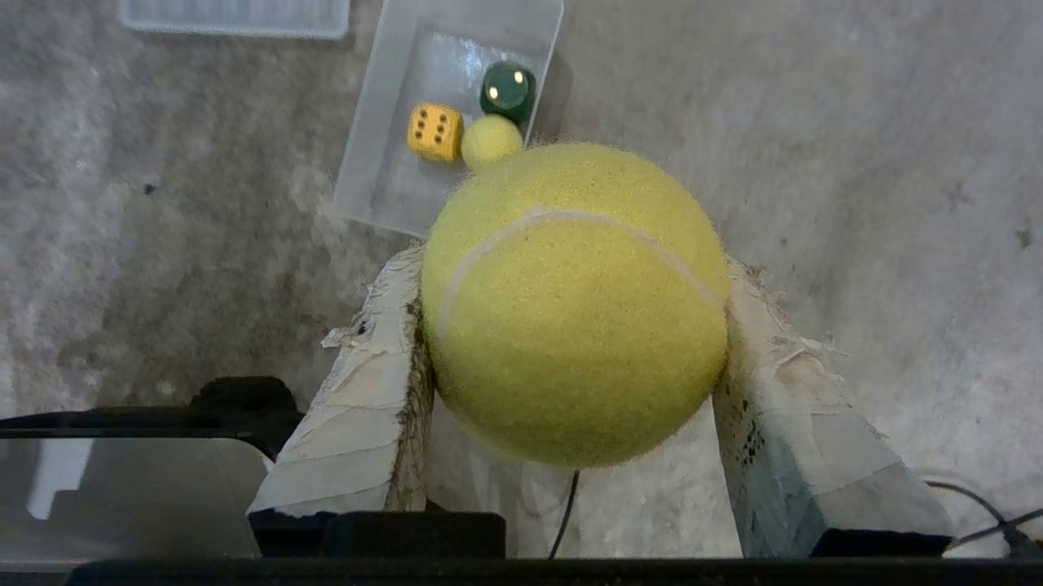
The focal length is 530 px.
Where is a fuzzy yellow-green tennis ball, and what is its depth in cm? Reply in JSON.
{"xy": [490, 141], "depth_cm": 53.7}
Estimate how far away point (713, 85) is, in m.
0.585
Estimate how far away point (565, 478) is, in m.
0.596
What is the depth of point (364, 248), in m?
0.612
